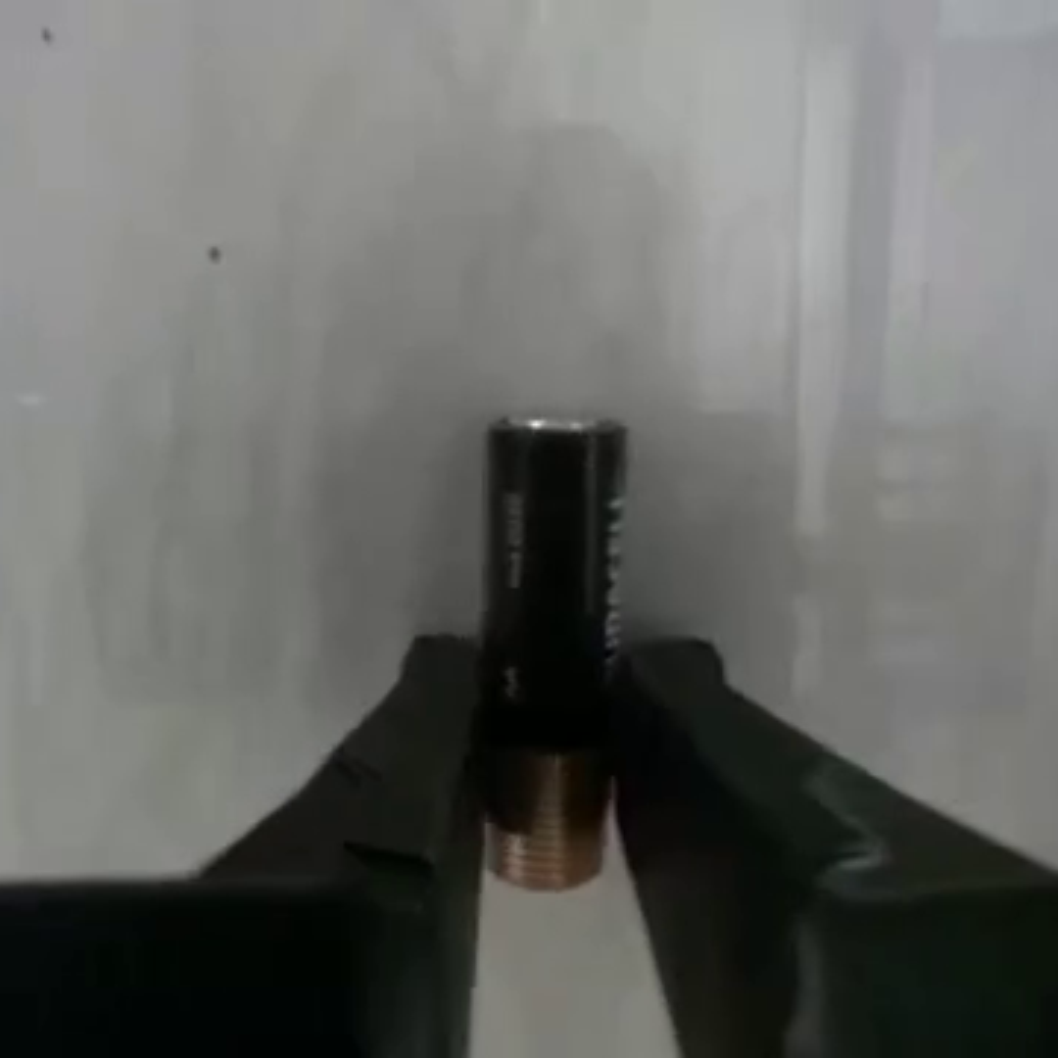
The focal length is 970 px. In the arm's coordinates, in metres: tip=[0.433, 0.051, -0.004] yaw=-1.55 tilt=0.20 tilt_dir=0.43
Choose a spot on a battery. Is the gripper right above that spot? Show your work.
Battery: pixel (556, 553)
Spot straight below the gripper: (554, 691)
Gap right in the image ~ 0.000 m
Gap up in the image ~ 0.018 m
Image right, in the arm's axes = (cos(yaw), sin(yaw)) = (cos(-1.55), sin(-1.55)) = (0.021, -1.000)
Image up, in the arm's axes = (-sin(yaw), cos(yaw)) = (1.000, 0.021)
Move = gap right * image right + gap up * image up = 0.000 * (0.021, -1.000) + 0.018 * (1.000, 0.021) = (0.018, 0.000) m
New position = tip + move = (0.433, 0.051) + (0.018, 0.000) = (0.451, 0.051) m
Distance to move = sqrt(0.018**2 + 0.000**2) = 0.018 m
Lined up (within 0.02 m)? 0.018 < 0.02, so yes
